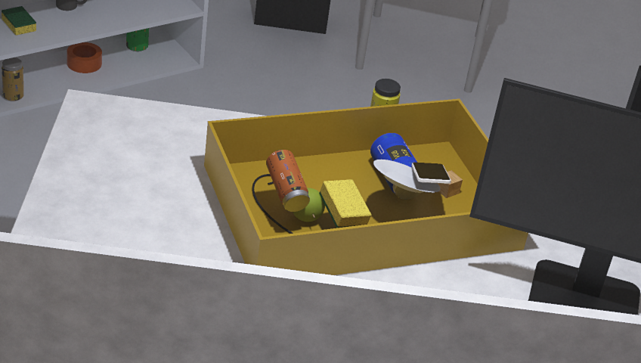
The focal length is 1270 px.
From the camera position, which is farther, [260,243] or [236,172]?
[236,172]

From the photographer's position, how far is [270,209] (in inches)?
106.54

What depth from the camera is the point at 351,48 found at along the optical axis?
4.456 meters

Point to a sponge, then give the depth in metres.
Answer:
[345, 203], 2.605 metres

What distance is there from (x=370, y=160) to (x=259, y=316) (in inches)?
39.66

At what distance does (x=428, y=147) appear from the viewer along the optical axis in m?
2.961

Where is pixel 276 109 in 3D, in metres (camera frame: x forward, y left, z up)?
(4.096, 0.143, 0.233)

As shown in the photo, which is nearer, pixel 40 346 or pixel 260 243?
pixel 40 346

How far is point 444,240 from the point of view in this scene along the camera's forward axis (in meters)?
2.609

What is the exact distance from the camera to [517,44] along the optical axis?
181.68 inches

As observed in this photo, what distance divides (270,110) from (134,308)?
2.187 meters

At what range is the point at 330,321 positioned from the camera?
1.936 meters

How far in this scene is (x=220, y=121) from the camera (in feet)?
8.980

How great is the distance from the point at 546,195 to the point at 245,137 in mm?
690

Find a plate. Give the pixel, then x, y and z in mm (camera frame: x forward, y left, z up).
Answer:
(404, 176), at (2714, -179, 11)

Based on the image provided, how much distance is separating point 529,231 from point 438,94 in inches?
70.37

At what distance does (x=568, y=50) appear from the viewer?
462.9 cm

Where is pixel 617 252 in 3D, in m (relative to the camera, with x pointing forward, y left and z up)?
(2.508, -0.587, -0.140)
